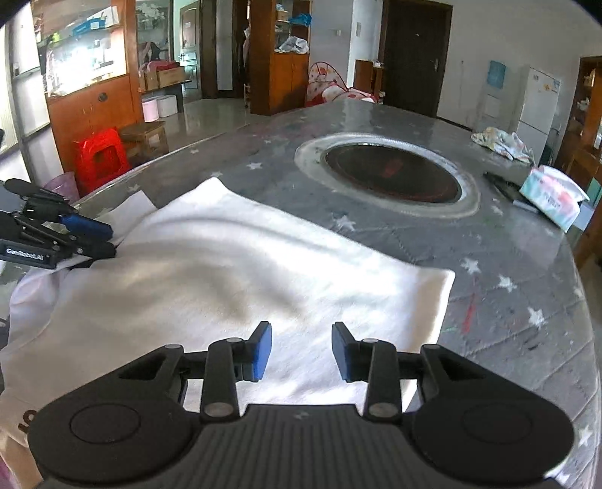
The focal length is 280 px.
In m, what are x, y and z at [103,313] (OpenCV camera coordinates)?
(-0.162, 0.044, 0.186)

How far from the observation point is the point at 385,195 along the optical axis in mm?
356

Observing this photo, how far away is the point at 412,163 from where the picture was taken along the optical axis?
462 mm

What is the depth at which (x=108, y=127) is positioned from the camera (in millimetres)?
1511

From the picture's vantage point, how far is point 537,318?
205 millimetres

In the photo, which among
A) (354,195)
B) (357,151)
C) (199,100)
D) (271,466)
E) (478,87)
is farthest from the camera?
(199,100)

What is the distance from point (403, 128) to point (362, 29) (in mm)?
3621

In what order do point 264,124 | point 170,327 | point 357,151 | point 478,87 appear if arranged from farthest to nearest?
point 478,87
point 264,124
point 357,151
point 170,327

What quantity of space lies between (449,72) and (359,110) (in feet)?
12.507

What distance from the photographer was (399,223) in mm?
308

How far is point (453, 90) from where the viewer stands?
313.2 cm

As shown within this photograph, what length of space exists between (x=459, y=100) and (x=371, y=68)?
1.400 metres

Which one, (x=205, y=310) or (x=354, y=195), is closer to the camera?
(x=205, y=310)

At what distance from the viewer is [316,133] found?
21.39 inches

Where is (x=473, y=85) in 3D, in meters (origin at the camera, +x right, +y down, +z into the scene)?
(2.514, -2.534, 2.898)

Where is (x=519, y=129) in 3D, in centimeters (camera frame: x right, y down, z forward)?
(288.7, -172.9, 253.6)

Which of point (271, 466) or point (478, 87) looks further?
point (478, 87)

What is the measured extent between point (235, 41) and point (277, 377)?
15.531 ft

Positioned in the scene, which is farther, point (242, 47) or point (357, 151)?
point (242, 47)

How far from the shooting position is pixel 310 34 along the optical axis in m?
2.905

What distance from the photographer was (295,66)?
9.906 ft

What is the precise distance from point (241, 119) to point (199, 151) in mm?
2996

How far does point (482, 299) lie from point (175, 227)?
31.4cm
